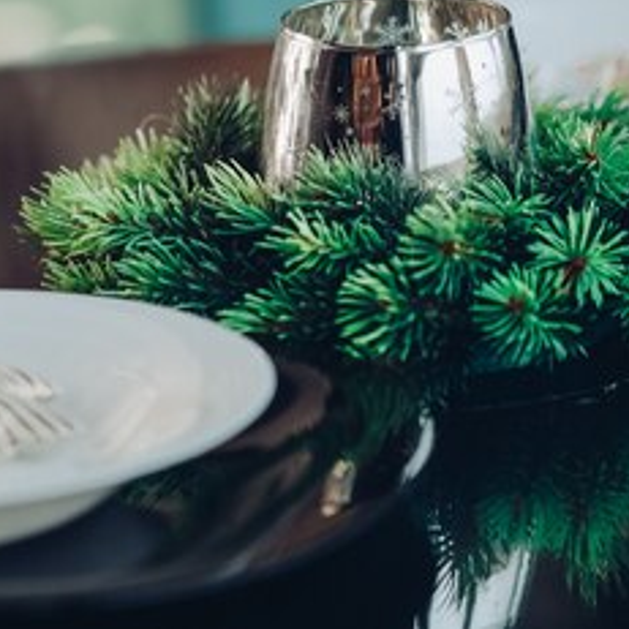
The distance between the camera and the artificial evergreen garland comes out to 1.36 m.
